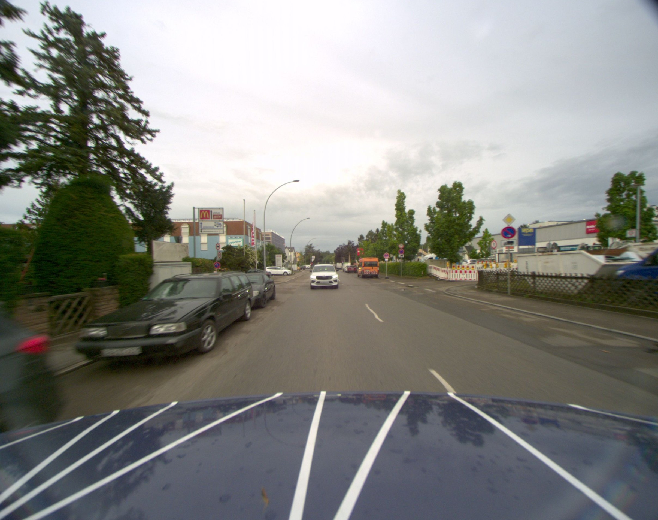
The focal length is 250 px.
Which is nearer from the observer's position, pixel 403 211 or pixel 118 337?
pixel 118 337

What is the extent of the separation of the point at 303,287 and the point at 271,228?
60392 millimetres

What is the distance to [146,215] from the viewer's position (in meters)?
11.1

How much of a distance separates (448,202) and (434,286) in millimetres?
10134

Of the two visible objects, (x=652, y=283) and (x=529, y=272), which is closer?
(x=652, y=283)

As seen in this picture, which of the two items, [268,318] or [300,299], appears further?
[300,299]

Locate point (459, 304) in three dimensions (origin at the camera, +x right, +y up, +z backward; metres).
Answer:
(5.35, -1.85, -10.29)

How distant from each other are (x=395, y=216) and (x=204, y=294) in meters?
27.5

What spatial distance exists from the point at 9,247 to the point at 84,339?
2768mm

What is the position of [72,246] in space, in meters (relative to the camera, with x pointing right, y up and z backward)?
(-6.68, 0.34, -6.31)

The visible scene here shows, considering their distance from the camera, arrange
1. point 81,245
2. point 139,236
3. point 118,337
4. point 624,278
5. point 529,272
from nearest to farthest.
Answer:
point 118,337
point 81,245
point 624,278
point 139,236
point 529,272

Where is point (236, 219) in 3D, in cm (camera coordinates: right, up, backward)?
(-1888, 812, -5050)

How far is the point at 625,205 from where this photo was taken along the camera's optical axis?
2361cm

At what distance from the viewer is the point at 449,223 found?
932 inches

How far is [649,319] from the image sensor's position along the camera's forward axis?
690 centimetres

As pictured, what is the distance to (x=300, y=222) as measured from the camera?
44.2 metres

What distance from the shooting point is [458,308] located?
30.7ft

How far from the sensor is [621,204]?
2384cm

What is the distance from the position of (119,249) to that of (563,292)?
15147 mm

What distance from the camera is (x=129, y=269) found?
23.2 ft

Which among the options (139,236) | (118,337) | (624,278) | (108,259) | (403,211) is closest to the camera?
(118,337)

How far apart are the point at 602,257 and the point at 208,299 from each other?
1324 cm

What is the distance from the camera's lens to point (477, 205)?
74.2ft
